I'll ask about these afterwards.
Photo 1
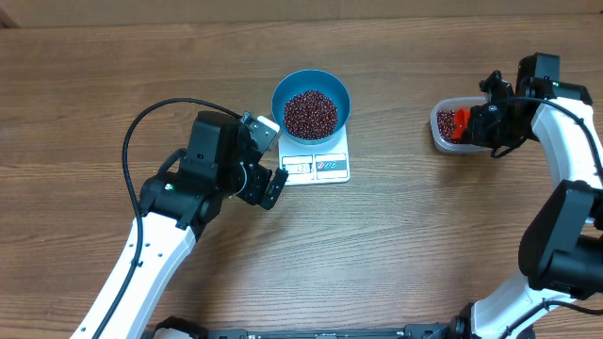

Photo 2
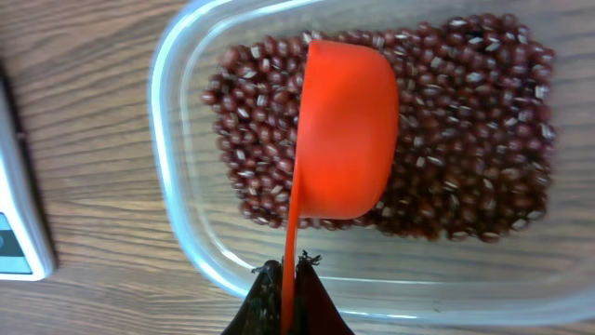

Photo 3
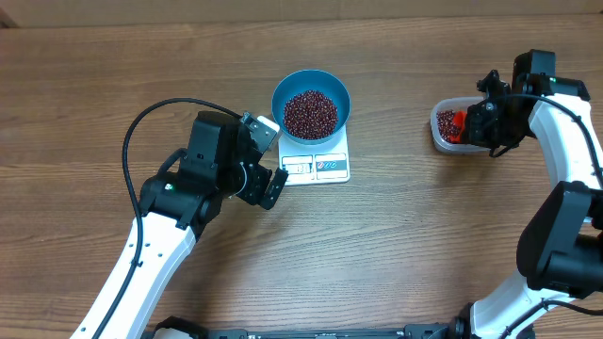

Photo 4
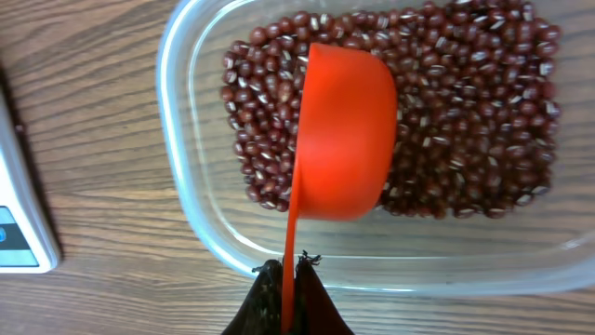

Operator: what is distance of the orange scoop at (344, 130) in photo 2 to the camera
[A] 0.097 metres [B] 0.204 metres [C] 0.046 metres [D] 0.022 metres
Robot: [A] 0.097 metres
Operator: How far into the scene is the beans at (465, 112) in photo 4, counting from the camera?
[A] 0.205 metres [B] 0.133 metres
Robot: [B] 0.133 metres
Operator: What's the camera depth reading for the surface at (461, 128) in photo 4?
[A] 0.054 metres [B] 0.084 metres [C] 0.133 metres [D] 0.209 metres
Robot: [C] 0.133 metres
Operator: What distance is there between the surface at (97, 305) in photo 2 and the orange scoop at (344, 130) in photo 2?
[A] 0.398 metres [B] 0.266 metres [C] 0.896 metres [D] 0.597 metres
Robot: [B] 0.266 metres
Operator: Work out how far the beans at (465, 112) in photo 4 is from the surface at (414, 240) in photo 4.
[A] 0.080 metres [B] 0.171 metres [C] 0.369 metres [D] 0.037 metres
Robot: [A] 0.080 metres
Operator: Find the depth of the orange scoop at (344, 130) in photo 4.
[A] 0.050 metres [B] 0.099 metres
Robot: [B] 0.099 metres
